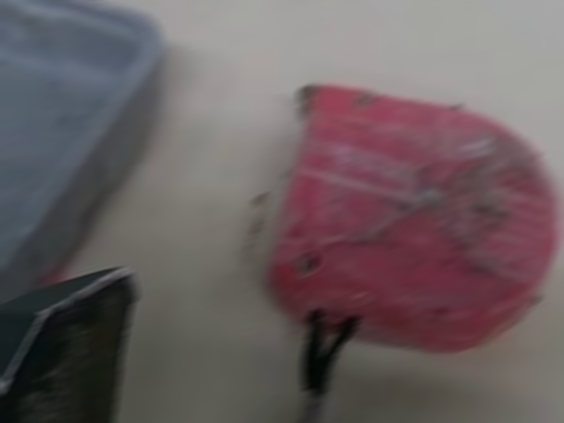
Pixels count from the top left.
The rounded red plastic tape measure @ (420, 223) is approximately 0.058 m in width.
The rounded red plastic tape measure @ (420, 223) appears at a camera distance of 0.146 m.
